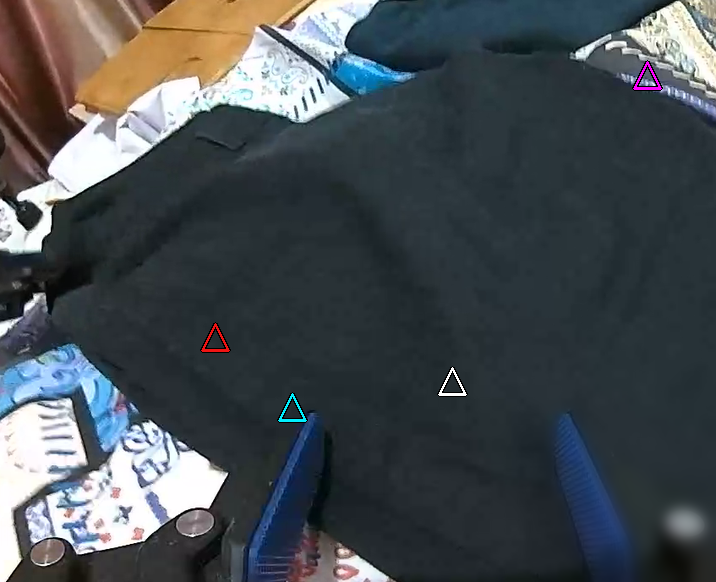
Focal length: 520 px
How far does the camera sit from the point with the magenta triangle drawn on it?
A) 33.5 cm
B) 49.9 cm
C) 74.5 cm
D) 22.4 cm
D
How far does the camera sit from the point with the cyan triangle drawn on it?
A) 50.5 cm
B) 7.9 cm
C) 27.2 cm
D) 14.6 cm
D
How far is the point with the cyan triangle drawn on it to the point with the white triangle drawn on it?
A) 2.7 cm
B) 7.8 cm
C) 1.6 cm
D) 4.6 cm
D
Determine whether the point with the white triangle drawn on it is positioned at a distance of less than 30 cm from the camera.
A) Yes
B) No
A
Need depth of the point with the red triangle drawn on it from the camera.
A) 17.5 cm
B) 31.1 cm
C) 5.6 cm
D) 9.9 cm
A
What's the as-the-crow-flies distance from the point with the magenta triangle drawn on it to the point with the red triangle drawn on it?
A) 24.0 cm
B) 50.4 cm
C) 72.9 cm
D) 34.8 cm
A
